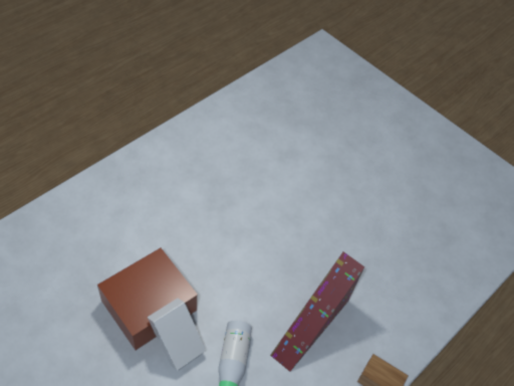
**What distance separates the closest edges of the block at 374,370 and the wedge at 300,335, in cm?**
8.8

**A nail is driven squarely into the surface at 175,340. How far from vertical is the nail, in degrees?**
49

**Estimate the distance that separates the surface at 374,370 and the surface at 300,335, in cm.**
13.1

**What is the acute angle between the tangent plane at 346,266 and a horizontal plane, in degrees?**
36

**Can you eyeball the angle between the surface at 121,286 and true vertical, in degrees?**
90

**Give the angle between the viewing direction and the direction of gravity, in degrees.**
36

